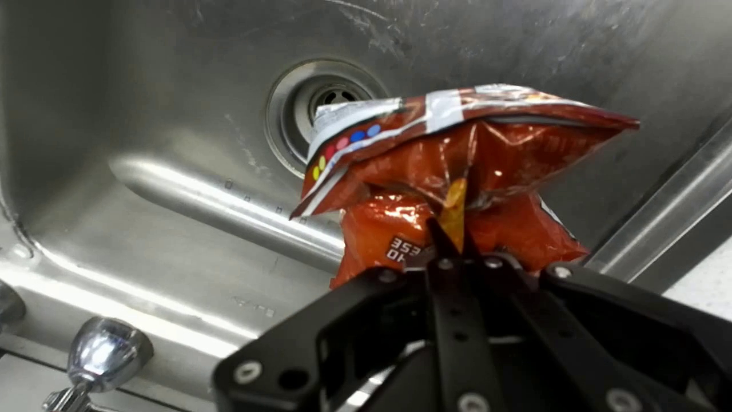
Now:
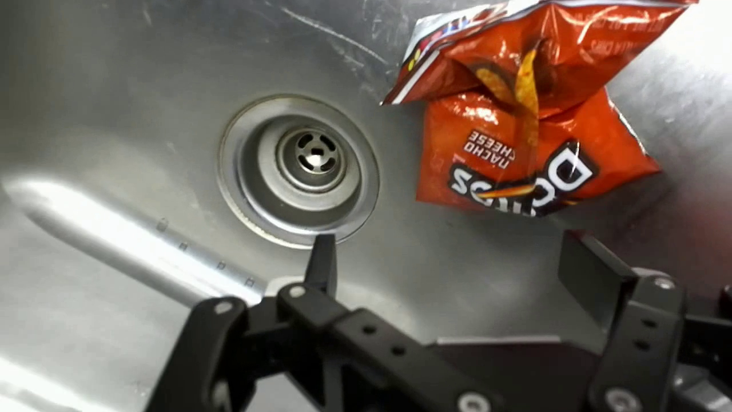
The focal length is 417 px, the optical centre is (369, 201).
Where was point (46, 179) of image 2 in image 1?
[137, 158]
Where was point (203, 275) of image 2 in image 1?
[267, 218]
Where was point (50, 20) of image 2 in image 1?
[127, 30]
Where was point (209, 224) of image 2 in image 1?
[265, 177]
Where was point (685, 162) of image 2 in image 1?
[636, 58]
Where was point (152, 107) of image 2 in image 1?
[210, 87]
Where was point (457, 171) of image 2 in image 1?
hidden
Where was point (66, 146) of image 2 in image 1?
[148, 129]
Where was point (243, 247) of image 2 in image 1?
[294, 192]
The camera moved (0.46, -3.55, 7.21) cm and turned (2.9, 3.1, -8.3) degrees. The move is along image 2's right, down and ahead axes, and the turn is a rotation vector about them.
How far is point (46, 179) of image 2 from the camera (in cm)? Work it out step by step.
Same point in image 1: (137, 158)
Lens distortion: small
Corrected for the turn = (137, 158) rotated by (-2.9, -3.1, 8.3) degrees = (116, 143)
Parallax in x = 116 - 46 = 70 px
Pixels from centre = 116 - 369 = -253 px
Depth = (focal length * move right - pixels from centre * move ahead) / parallax = (417 * 0.46 - (-253) * 7.21) / 70 = (191.82 - (-1824.13)) / 70 = 2015.95 / 70 = 28.8 cm
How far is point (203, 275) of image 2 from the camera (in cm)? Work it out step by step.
Same point in image 1: (267, 218)
Lens distortion: small
Corrected for the turn = (267, 218) rotated by (-2.9, -3.1, 8.3) degrees = (240, 223)
Parallax in y = 223 - 275 = -52 px
Pixels from centre = 223 - 201 = 22 px
Depth = (focal length * move down - pixels from centre * move ahead) / parallax = (417 * (-3.55) - 22 * 7.21) / (-52) = (-1480.35 - 158.62) / (-52) = -1638.97 / (-52) = 31.5 cm
